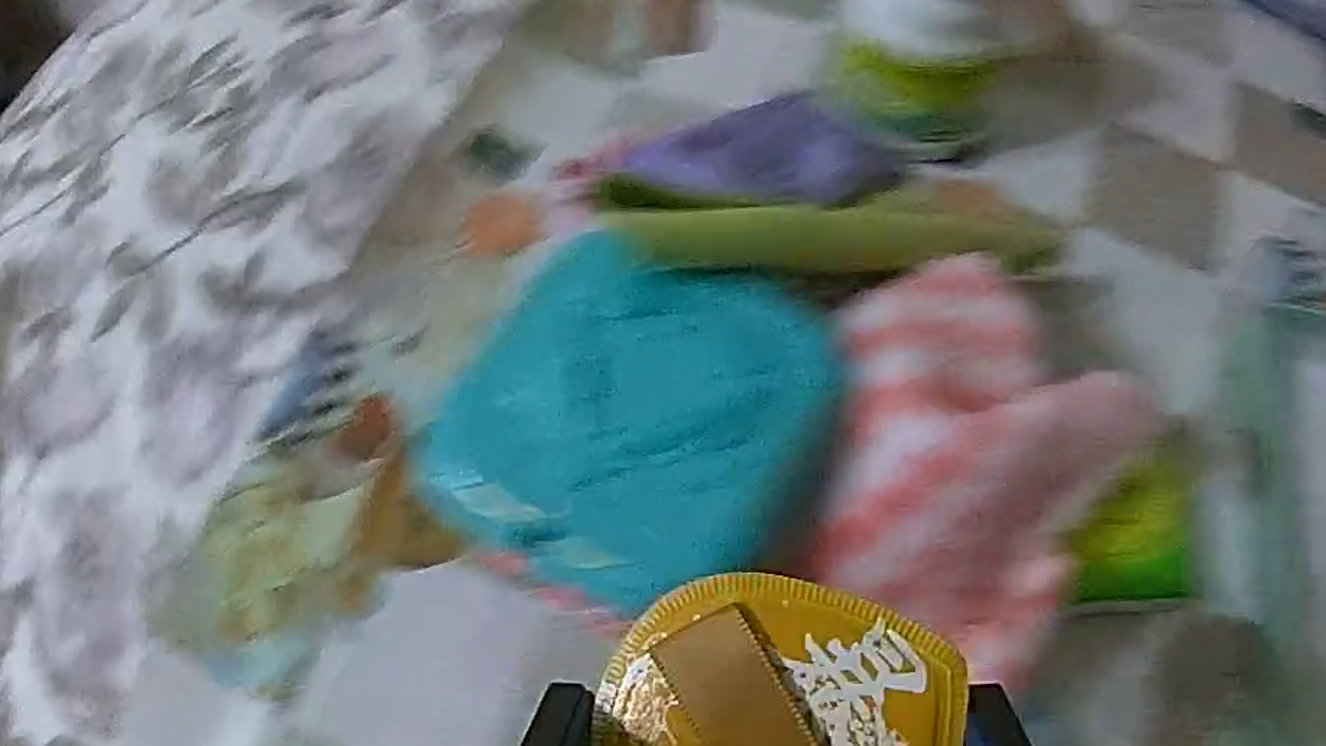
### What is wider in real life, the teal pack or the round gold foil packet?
the teal pack

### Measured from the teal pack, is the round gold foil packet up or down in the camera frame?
down

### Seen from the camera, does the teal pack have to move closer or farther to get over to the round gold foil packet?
closer

